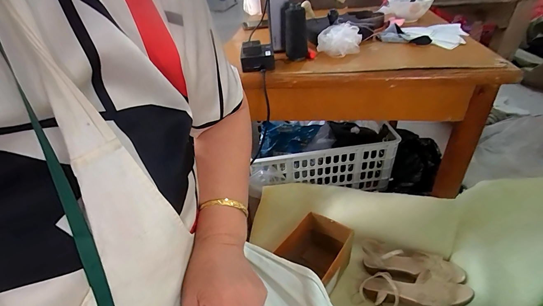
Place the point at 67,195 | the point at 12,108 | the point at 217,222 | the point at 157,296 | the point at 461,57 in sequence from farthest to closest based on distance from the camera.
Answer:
the point at 461,57, the point at 217,222, the point at 157,296, the point at 67,195, the point at 12,108

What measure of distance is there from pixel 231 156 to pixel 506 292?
96.6 centimetres

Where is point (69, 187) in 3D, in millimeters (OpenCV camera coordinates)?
(-115, 19, 161)

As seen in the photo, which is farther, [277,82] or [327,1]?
[327,1]

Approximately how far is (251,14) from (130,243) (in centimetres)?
108.7

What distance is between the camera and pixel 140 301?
0.715 feet

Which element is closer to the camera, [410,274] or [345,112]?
[345,112]

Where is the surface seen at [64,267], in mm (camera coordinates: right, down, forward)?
(-126, 70, 172)

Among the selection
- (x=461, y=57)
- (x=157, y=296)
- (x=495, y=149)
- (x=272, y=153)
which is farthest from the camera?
(x=495, y=149)

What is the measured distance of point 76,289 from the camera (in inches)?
7.06

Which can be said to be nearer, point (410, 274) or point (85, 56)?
point (85, 56)

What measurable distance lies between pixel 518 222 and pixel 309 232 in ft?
2.37

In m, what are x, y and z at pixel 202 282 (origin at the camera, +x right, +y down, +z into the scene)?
(-0.064, 0.121, 0.265)

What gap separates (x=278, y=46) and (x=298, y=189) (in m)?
0.49

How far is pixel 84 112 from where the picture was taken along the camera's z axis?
158 millimetres

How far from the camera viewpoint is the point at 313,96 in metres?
0.60

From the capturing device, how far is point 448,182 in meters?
0.71

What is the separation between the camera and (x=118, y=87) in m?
0.18

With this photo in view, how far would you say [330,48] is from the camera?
0.62 meters

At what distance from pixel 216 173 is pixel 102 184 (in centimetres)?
17.4

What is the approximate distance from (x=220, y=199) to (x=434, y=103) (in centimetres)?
47.1

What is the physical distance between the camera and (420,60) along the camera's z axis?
0.65 meters

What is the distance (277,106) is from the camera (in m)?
0.66
